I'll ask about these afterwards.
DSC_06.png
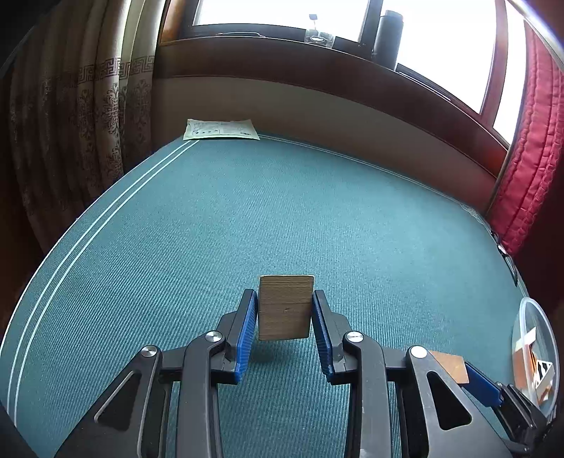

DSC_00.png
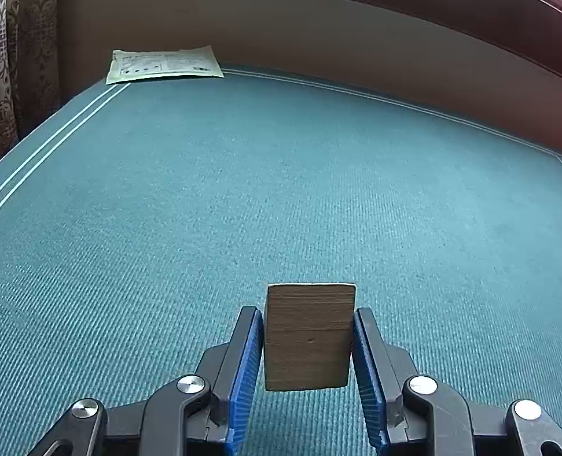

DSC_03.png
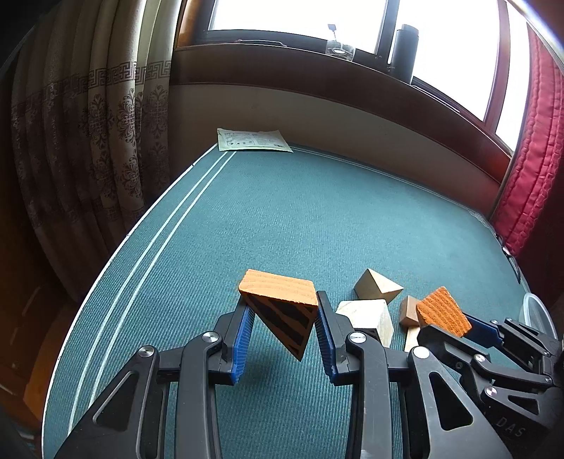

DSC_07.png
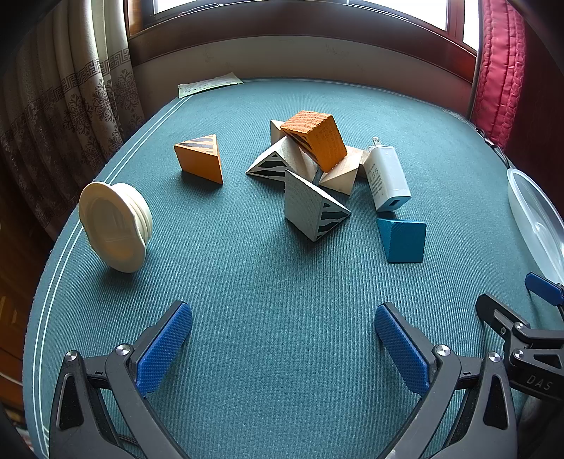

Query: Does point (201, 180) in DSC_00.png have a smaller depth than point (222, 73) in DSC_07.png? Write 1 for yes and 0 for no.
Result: 1
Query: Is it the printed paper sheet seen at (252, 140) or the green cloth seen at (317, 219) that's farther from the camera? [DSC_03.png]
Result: printed paper sheet
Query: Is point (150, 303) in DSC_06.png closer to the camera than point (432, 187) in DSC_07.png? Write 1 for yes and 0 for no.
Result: 1
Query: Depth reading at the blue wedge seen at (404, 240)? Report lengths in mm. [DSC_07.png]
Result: 129
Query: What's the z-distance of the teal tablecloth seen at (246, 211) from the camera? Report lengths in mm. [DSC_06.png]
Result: 227
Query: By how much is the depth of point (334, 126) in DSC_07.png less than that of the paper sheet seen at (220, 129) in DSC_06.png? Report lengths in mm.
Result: 234
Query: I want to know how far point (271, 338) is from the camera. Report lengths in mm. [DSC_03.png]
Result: 148
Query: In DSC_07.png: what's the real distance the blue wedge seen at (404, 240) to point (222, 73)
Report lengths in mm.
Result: 600
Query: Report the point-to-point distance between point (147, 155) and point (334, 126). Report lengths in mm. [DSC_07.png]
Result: 220
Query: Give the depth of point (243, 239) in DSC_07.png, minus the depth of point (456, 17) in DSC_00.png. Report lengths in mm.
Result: -282
